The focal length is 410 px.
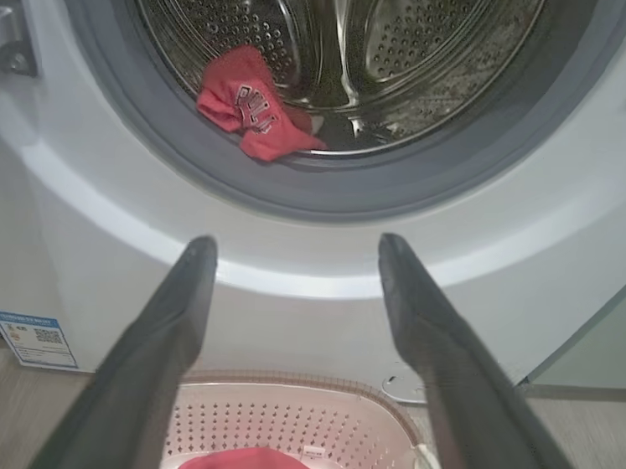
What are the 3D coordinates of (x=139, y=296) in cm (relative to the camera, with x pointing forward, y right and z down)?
(40.2, -17.1, 6.1)

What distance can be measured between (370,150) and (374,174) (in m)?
0.035

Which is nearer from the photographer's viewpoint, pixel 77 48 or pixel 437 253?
pixel 77 48

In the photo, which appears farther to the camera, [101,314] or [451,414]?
[101,314]

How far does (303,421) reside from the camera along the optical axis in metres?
0.476

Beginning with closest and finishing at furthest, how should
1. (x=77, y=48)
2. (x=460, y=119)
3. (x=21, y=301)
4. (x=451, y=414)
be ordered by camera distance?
(x=451, y=414) → (x=77, y=48) → (x=460, y=119) → (x=21, y=301)

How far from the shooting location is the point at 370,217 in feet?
1.174

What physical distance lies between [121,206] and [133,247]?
37 millimetres

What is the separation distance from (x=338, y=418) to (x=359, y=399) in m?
0.047

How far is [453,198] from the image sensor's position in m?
0.345

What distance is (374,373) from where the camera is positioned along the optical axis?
0.507 metres

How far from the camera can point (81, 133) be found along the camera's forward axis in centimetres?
30.2

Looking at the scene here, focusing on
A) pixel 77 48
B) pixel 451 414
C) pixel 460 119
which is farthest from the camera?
pixel 460 119

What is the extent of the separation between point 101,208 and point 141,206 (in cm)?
3.1

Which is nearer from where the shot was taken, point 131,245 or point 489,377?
point 489,377

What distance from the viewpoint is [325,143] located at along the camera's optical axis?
396 mm

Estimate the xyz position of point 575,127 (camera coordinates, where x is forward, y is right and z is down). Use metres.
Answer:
(0.298, 0.193, -0.079)

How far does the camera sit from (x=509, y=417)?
0.197ft

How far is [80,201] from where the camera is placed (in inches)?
12.89

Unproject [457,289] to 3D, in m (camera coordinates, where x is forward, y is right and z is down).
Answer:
(0.392, 0.138, 0.052)

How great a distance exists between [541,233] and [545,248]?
0.014 meters

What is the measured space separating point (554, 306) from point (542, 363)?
0.155m

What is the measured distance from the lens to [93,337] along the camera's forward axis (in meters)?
0.458
